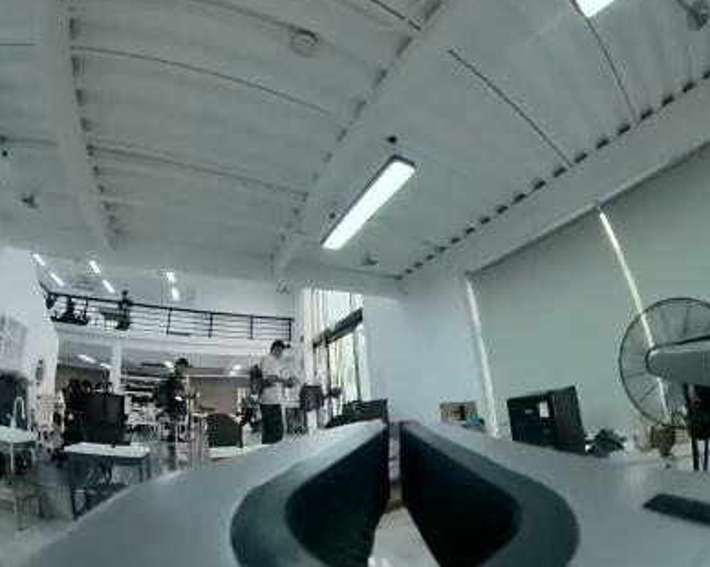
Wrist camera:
In this image, the depth of the point at (171, 178) is roughly 2.06 metres.
Checking the point at (322, 352) against the point at (416, 337), the farther from the camera turns out to be the point at (322, 352).
The straight-line distance between the point at (171, 178) and the point at (416, 337) is 3.53 metres.
The distance between the lens and the point at (533, 370) is 2.46 metres.
Measured from the camera, the point at (339, 161) is 1.95 metres away.
In this image, the depth of the point at (493, 383) is roughly 2.87 metres.
The distance from the camera to the point at (388, 52) comes out to 1.27 metres.
The direct distance between the point at (339, 161) and the point at (493, 383) works out to 2.86 metres.
